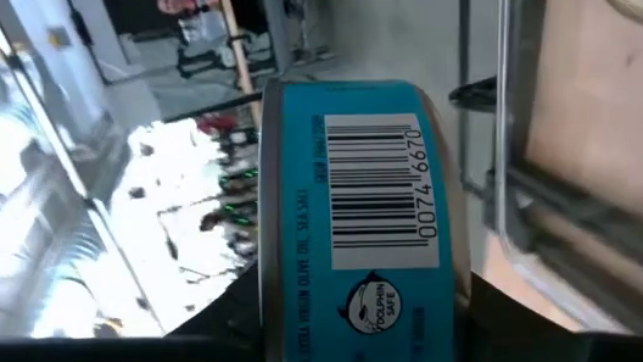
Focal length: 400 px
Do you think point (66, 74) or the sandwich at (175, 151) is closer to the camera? There isn't a sandwich in this view.
How far from the camera would you say point (158, 5) is? Measure in m. Roughly 2.48 m from the viewpoint.
Give the pixel coordinates of the tin can. (364, 248)
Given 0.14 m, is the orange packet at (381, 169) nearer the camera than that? I can't find the orange packet in this picture.
